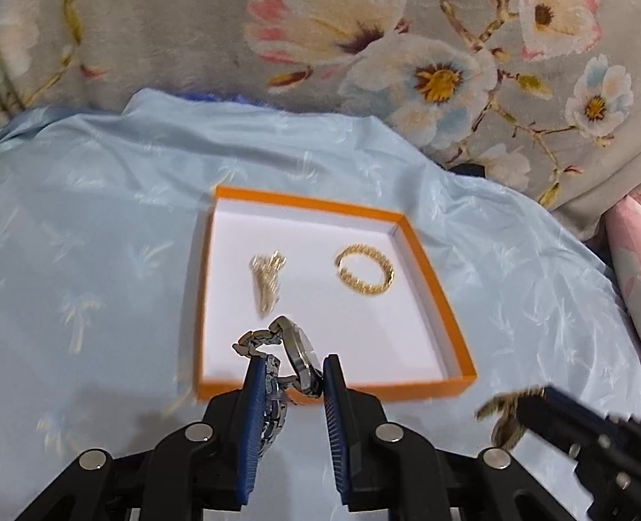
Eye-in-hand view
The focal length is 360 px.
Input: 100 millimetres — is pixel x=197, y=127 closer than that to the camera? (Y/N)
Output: N
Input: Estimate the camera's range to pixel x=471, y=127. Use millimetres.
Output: 493 millimetres
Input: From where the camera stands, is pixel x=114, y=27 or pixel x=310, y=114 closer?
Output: Pixel x=114, y=27
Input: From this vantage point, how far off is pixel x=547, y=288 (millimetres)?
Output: 431 millimetres
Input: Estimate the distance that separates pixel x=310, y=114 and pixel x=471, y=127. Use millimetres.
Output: 257 millimetres
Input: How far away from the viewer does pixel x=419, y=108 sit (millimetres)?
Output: 452 millimetres
